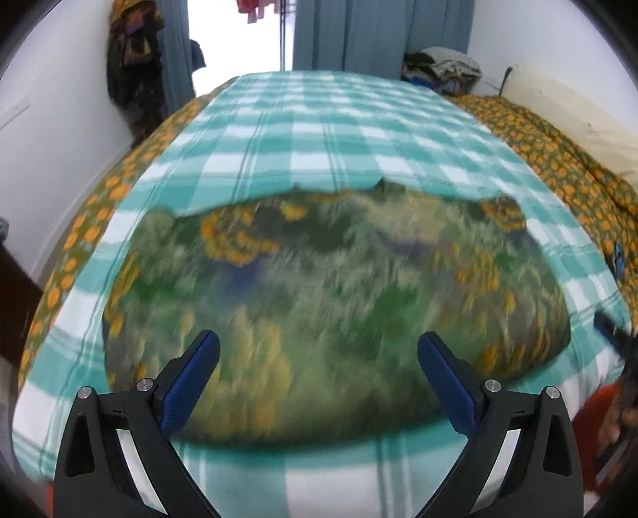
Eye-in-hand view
Operator: Tell me how far into the scene pixel [232, 185] sits, measured from the camera.
(1) 84mm
(2) 182mm
(3) 392mm
Robot: (3) 392mm
Operator: depth from camera for pixel [250, 413]
(1) 147mm
(2) 236mm
(3) 92mm
Robot: (1) 147mm
Operator: which one closer to camera, pixel [422, 135] or pixel [187, 334]?
(1) pixel [187, 334]
(2) pixel [422, 135]
Robot: (1) pixel [187, 334]
Operator: the depth at pixel [382, 109]?
(1) 739mm
(2) 5307mm
(3) 1425mm
(4) 2750mm
Robot: (1) 739mm
